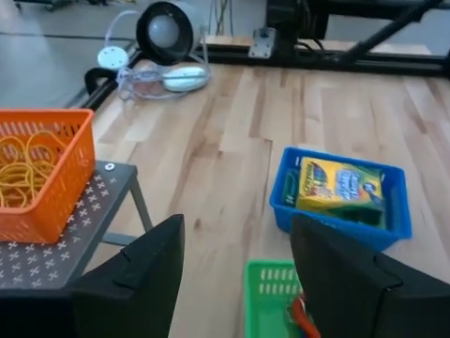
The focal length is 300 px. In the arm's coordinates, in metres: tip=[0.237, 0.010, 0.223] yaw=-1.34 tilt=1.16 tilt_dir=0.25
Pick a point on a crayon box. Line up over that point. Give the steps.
Crayon box: at (339, 184)
Going straight down, the gripper lands: below the picture
Error right in the picture: about 0.143 m
Error up in the picture: about 0.199 m
Picture right, in the arm's axes = (cos(yaw), sin(yaw)) = (cos(-1.34), sin(-1.34)) = (0.229, -0.973)
Picture up, in the arm's axes = (-sin(yaw), cos(yaw)) = (0.973, 0.229)
Move = error right * picture right + error up * picture up = 0.143 * (0.229, -0.973) + 0.199 * (0.973, 0.229) = (0.226, -0.094) m
Target = tip + move = (0.237, 0.010) + (0.226, -0.094) = (0.463, -0.084) m
Distance to move = sqrt(0.226^2 + (-0.094)^2) = 0.245 m
Lined up before moving (within 0.02 m)? 0.245 >= 0.02, so no
